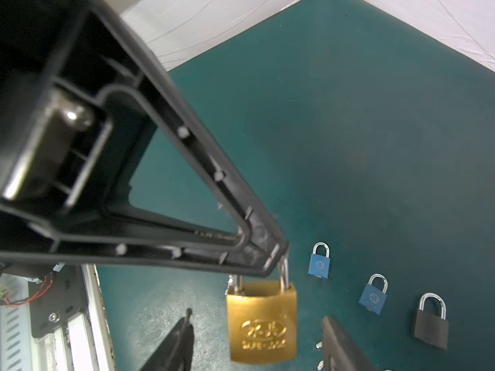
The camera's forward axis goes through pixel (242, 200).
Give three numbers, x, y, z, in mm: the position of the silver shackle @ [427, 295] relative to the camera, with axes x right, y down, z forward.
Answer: [193, 105, 265]
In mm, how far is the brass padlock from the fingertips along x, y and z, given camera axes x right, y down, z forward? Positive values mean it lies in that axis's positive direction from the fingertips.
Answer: [3, -17, -15]
